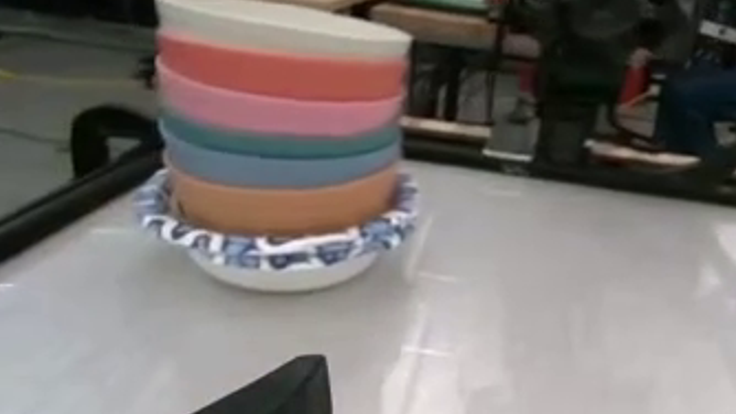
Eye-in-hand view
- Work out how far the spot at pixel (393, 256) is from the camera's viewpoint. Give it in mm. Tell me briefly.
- Approximately 566 mm.
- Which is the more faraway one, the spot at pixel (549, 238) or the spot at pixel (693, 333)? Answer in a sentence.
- I think the spot at pixel (549, 238).
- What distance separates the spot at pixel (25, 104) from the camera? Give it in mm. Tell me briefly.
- 3979 mm, roughly.
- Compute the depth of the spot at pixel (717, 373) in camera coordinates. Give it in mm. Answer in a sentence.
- I'd say 423 mm.
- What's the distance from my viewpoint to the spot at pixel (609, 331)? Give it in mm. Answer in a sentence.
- The spot at pixel (609, 331) sits about 467 mm away.
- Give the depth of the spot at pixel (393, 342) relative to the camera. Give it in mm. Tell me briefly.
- 445 mm from the camera.
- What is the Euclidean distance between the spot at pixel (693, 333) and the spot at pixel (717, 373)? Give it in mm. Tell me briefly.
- Roughly 51 mm in a straight line.
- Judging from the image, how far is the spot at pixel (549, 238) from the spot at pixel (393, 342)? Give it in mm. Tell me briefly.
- About 230 mm.
